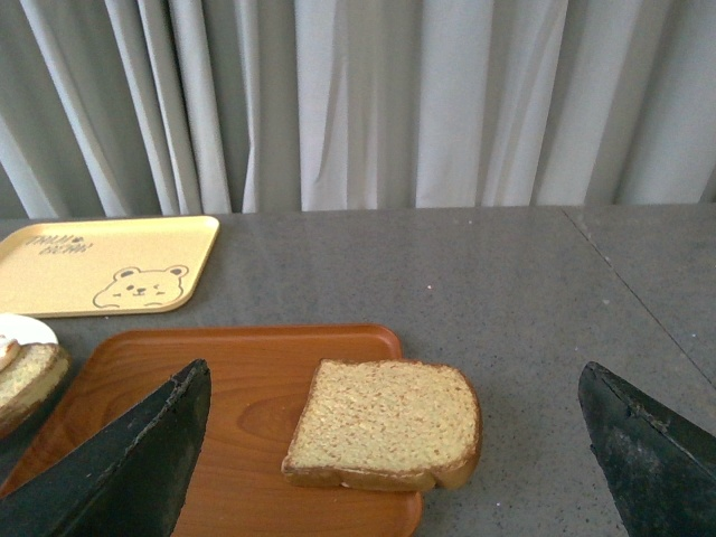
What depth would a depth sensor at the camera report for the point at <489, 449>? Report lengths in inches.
approx. 14.2 inches
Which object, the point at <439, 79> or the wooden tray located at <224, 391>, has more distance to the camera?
the point at <439, 79>
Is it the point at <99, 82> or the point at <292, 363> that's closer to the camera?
the point at <292, 363>
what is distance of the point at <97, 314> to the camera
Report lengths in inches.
approx. 19.9 inches
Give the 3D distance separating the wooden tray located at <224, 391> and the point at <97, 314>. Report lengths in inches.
approx. 8.2 inches
